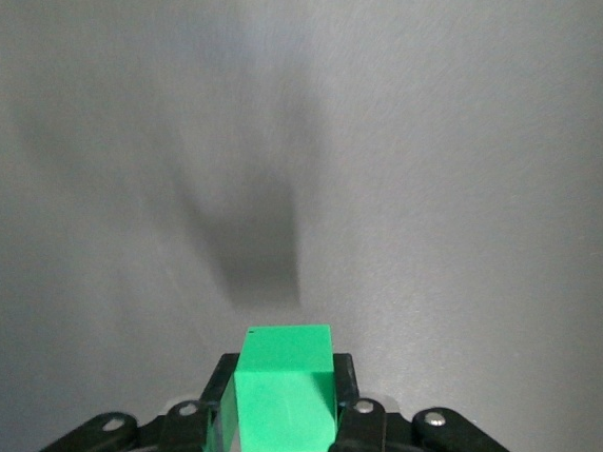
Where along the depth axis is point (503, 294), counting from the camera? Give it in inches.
8.6 in.
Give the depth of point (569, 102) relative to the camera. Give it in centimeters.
19.5 cm.
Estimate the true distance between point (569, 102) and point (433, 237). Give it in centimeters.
9.1 cm.
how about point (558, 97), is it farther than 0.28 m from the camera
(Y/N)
N.
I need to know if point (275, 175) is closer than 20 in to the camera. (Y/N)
Y.
